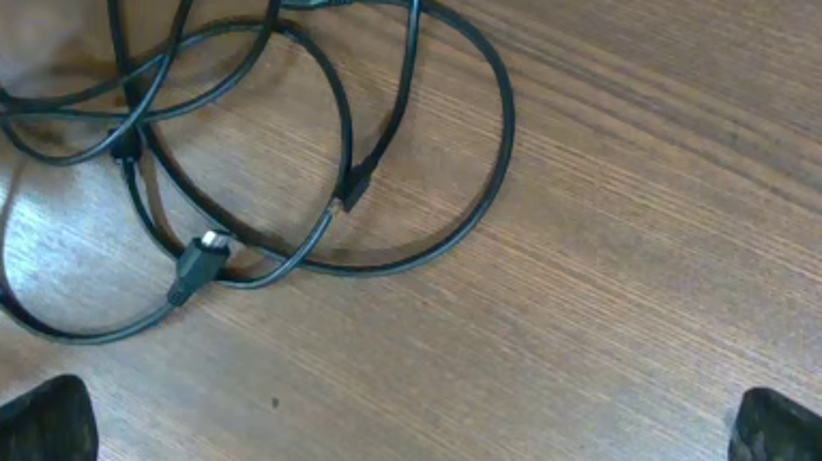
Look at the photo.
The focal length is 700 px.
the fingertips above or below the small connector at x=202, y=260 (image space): below
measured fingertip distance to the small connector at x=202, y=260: 29.6 cm
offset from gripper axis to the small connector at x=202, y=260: 11.6 cm left, 12.8 cm down
